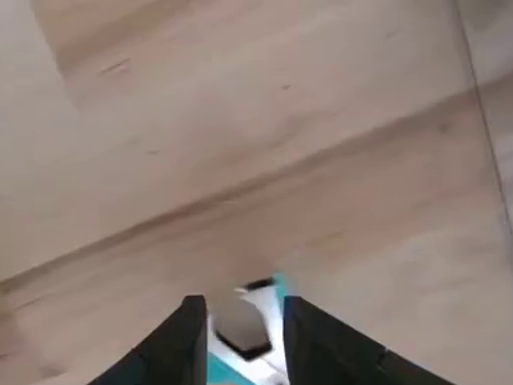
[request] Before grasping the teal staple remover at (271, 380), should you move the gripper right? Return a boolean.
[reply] True
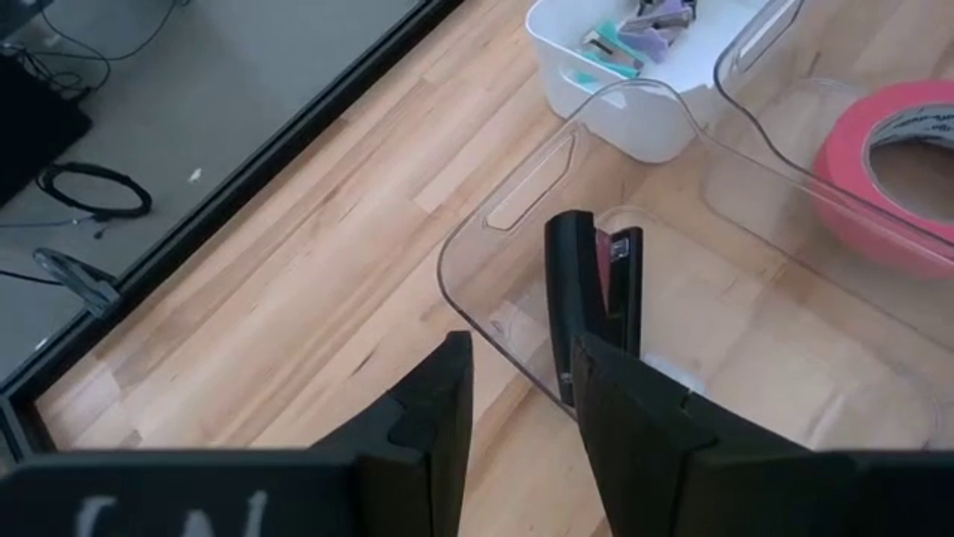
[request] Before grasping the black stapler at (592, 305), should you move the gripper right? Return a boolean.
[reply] True
